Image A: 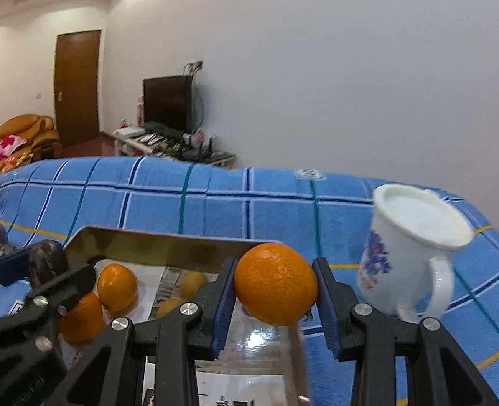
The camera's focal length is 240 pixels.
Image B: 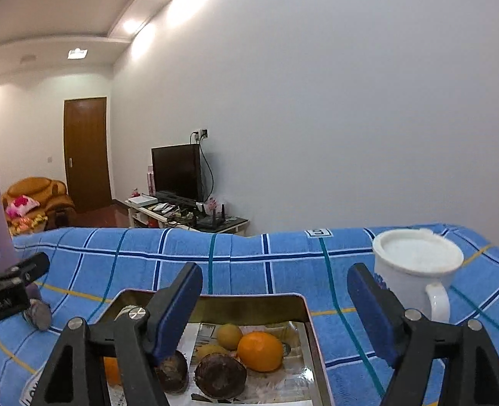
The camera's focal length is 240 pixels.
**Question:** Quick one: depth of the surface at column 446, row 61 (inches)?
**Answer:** 24.4

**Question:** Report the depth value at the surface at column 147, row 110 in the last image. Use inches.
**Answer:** 98.4

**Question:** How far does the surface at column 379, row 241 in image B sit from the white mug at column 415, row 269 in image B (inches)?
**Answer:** 2.3

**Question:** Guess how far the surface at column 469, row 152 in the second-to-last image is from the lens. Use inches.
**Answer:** 25.5

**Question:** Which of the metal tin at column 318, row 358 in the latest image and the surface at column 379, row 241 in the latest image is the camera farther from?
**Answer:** surface at column 379, row 241 in the latest image

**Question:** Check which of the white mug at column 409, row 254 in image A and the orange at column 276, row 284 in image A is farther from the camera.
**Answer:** white mug

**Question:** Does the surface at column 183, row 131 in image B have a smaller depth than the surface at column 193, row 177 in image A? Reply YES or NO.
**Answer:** NO

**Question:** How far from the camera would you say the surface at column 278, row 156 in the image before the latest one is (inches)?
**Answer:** 53.4

